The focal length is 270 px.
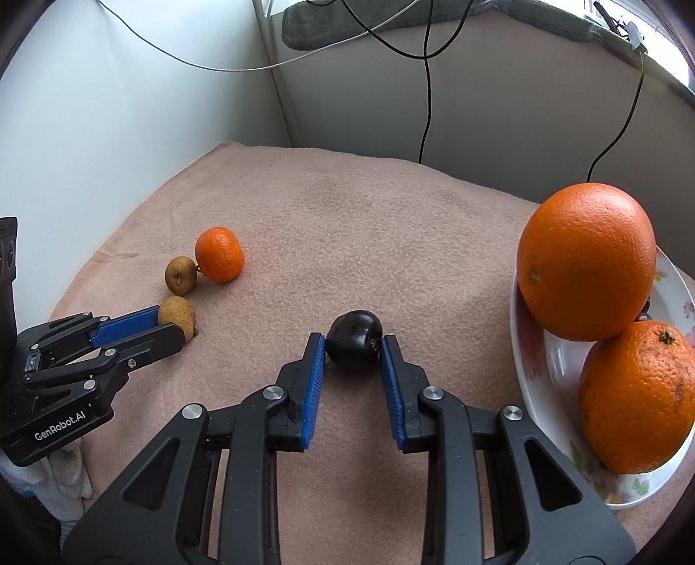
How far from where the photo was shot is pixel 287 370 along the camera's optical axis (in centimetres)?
9.4

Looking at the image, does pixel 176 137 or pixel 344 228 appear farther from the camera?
pixel 176 137

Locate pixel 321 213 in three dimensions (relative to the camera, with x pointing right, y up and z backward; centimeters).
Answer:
(-2.1, 4.7, -19.8)

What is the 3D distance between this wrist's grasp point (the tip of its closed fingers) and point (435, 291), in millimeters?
55

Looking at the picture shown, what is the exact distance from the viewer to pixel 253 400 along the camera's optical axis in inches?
2.84

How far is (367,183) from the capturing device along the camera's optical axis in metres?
0.21

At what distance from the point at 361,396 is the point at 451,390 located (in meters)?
0.04

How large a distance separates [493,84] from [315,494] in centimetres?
38.9

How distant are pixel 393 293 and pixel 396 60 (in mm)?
303

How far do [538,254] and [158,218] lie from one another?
331mm

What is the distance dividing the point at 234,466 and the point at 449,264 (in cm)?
14.6

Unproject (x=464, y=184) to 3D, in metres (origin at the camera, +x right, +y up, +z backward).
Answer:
(0.096, 0.076, -0.201)

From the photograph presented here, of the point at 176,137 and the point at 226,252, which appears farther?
the point at 176,137

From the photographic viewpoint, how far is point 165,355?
0.12 m

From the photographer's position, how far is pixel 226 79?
0.29 metres

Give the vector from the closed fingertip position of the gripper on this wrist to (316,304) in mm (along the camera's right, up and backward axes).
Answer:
(-19, 20, -19)

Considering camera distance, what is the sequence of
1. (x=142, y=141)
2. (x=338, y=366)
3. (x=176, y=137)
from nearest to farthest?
(x=338, y=366), (x=142, y=141), (x=176, y=137)

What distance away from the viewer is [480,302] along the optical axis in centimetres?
13.3

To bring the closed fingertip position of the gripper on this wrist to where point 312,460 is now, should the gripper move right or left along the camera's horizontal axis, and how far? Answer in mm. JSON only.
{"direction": "left", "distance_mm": 17}

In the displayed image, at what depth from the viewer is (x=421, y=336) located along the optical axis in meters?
0.13

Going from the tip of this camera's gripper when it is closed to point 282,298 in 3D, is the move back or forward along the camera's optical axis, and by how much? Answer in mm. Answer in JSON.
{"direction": "forward", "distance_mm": 25}

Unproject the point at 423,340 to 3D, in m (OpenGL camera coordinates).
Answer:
(0.037, -0.032, -0.126)

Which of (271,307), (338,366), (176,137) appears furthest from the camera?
(176,137)

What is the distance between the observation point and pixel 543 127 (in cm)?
21.9

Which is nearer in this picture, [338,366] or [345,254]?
[338,366]

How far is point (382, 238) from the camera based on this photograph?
0.564 ft

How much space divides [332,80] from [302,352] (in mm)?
379
